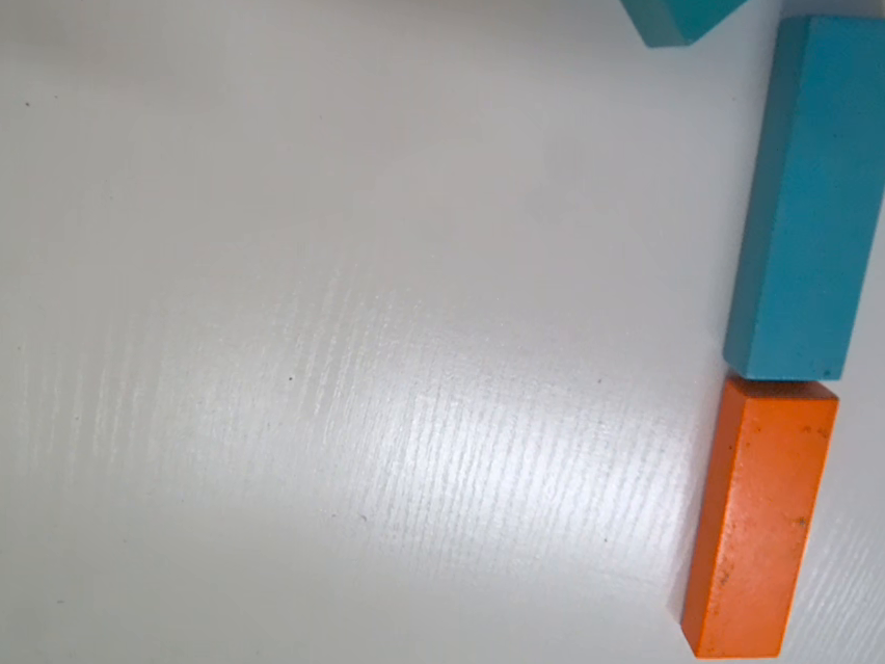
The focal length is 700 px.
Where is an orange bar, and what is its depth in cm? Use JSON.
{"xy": [771, 440], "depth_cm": 20.5}
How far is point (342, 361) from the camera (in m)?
0.206
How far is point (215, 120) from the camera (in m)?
0.184
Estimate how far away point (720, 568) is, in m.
0.219
